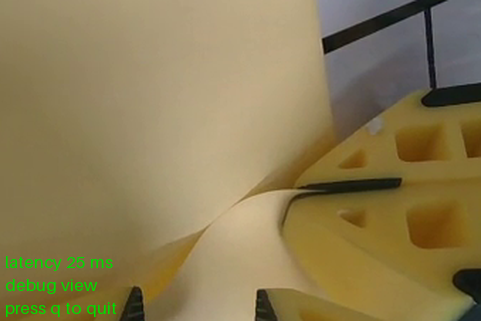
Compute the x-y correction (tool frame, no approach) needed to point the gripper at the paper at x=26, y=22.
Left: 2.7 cm, up: 4.6 cm.

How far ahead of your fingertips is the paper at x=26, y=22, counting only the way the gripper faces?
1.3 cm.

